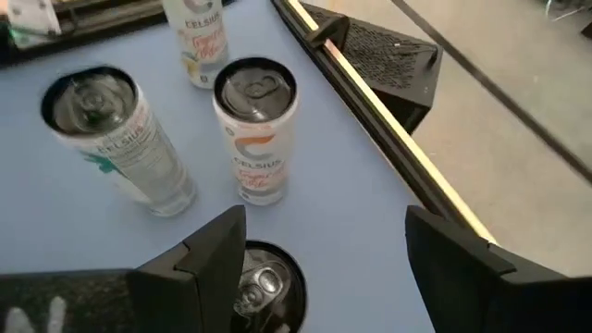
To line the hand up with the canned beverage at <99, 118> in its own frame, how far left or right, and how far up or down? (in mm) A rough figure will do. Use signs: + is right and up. (-131, 21)
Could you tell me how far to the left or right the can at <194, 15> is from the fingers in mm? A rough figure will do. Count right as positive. -112
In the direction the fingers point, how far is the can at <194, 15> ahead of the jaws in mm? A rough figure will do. 223
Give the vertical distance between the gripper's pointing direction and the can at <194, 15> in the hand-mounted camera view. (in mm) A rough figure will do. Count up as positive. 93
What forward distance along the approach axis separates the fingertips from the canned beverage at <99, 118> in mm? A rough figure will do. 80
